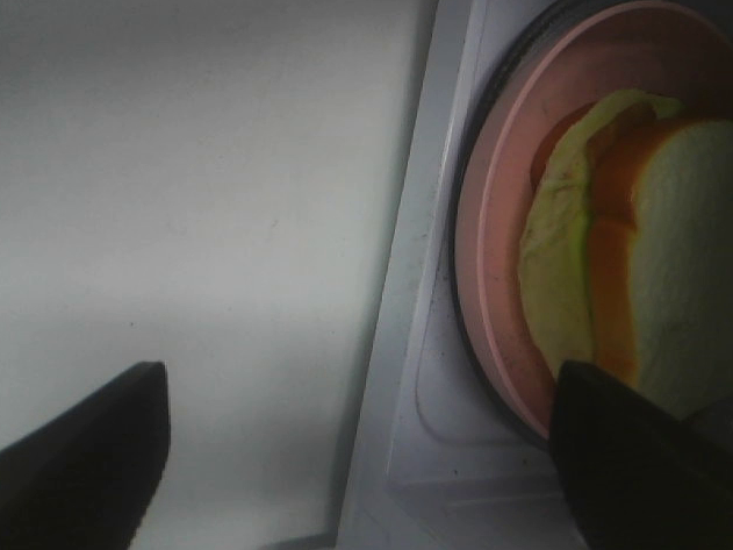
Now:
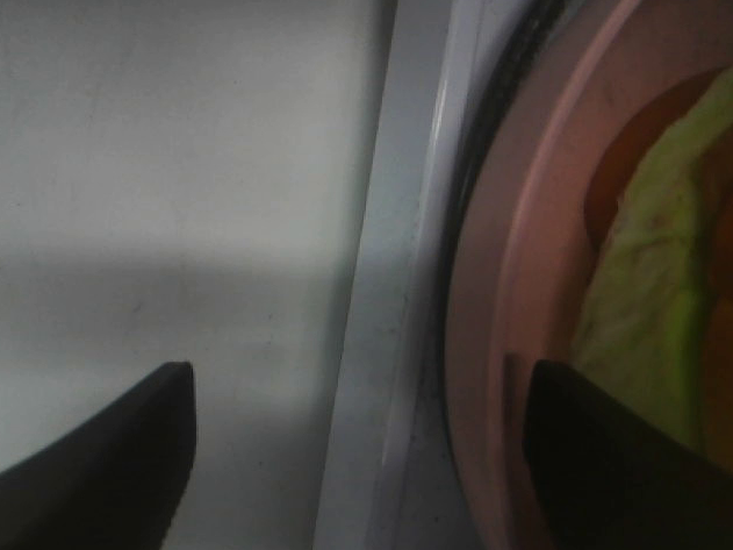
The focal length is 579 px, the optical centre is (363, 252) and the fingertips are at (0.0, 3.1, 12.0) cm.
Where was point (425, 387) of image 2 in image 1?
[440, 273]
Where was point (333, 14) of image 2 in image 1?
[392, 35]
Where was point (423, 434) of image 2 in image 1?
[437, 300]
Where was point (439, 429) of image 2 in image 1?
[447, 299]
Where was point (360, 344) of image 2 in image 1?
[402, 247]
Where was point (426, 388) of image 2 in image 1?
[440, 273]
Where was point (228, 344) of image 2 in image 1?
[319, 251]
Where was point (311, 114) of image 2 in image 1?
[375, 104]
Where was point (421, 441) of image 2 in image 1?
[436, 304]
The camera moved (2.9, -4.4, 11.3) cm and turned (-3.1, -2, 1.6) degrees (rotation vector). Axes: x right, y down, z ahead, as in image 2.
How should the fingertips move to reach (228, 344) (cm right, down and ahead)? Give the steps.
In image 1: (319, 251)
Lens distortion: small
Corrected for the turn = (319, 251) rotated by (3.1, 2, -1.6) degrees = (339, 221)
Parallax in y = 221 - 344 = -123 px
Pixels from centre = 221 - 252 = -31 px
Depth = (focal length * move down - pixels from centre * move ahead) / parallax = (579 * (-4.4) - (-31) * 11.3) / (-123) = (-2547.6 - (-350.3)) / (-123) = -2197.3 / (-123) = 17.9 cm
Right of the camera = (x - centre x) * depth / focal length = (228 - 363) * 17.9 / 579 = -4.2 cm
Down from the camera = (y - centre y) * depth / focal length = (344 - 252) * 17.9 / 579 = 2.8 cm
From the fingertips = (right, down, depth) - fingertips = (-4.2, 2.8, 17.9) - (0.0, 3.1, 12.0) = (-4.2, -0.3, 5.9) cm
Is that point where the fingertips would close? no
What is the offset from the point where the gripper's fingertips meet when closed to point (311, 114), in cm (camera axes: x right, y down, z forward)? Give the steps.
In image 1: (375, 104)
Lens distortion: small
Corrected for the turn = (375, 104) rotated by (3.1, 2, -1.6) degrees = (391, 69)
Parallax in x = 391 - 311 = 80 px
Pixels from centre = 391 - 363 = 28 px
Depth = (focal length * move right - pixels from centre * move ahead) / parallax = (579 * 2.9 - 28 * 11.3) / 80 = (1679.1 - 316.4) / 80 = 1362.7 / 80 = 17.0 cm
Right of the camera = (x - centre x) * depth / focal length = (311 - 363) * 17.0 / 579 = -1.5 cm
Down from the camera = (y - centre y) * depth / focal length = (114 - 252) * 17.0 / 579 = -4.1 cm
From the fingertips = (right, down, depth) - fingertips = (-1.5, -4.1, 17.0) - (0.0, 3.1, 12.0) = (-1.5, -7.2, 5.0) cm
Is that point where the fingertips would close? no
